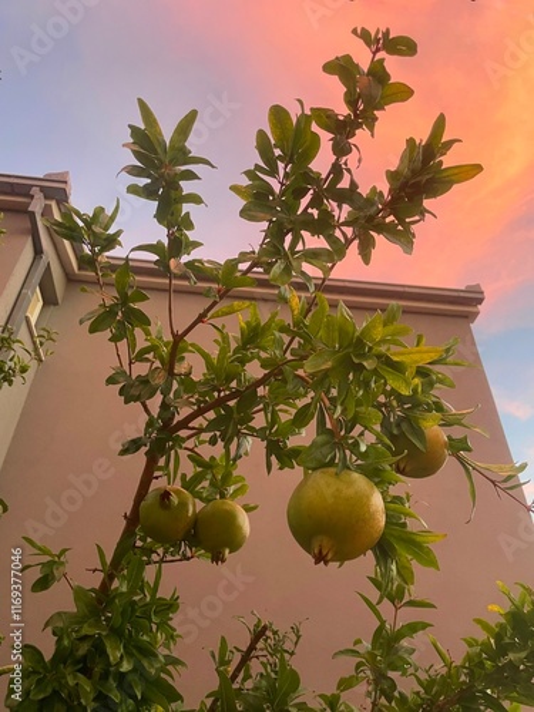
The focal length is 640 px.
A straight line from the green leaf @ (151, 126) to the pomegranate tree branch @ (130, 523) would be 14.5 inches long.
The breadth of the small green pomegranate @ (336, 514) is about 2.7 inches.
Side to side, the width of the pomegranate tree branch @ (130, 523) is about 0.5 inches.
